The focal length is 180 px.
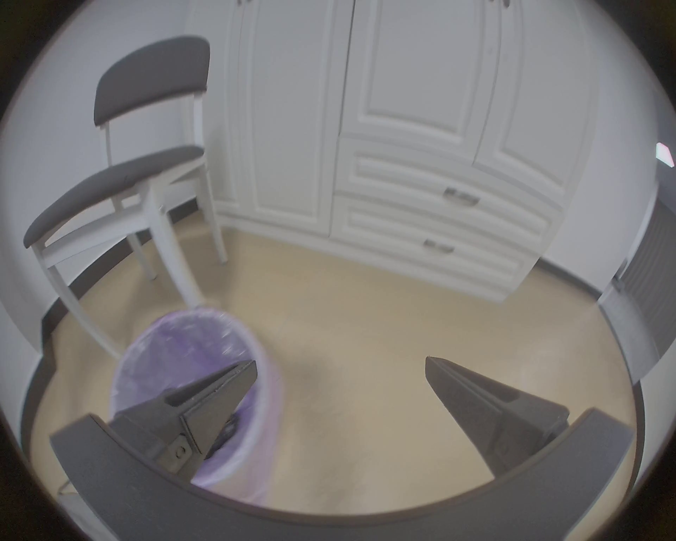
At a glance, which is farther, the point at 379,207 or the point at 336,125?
the point at 379,207

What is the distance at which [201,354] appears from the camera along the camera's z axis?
0.767 ft

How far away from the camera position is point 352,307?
1.869 feet

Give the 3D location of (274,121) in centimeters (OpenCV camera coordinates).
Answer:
(-21.5, -50.1, 48.8)

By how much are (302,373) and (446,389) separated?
40.3 centimetres

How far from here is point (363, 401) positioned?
1.177 feet

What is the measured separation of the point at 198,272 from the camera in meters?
0.608

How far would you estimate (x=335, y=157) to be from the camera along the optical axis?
51.8 cm

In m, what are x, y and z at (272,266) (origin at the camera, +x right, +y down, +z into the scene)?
(-0.253, -0.018, 0.681)

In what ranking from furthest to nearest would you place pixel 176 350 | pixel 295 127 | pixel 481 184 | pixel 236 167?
pixel 236 167 → pixel 295 127 → pixel 481 184 → pixel 176 350

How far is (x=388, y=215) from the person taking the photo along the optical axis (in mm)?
584

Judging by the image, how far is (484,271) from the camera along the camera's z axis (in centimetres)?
57.2

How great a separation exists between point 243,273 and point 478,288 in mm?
926

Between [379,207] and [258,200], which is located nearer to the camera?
[379,207]

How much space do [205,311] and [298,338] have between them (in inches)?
11.26

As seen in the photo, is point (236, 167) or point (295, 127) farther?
point (236, 167)

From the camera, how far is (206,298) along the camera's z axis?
521 millimetres

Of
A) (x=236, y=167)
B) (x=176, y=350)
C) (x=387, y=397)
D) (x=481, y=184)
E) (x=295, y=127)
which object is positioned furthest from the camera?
(x=236, y=167)

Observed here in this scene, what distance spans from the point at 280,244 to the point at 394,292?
526 millimetres

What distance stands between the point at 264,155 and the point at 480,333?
1.000 metres

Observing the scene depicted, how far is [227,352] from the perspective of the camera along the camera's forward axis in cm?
23.0

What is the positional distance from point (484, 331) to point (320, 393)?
58.5cm

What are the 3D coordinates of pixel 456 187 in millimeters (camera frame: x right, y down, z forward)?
(348, -243, 449)
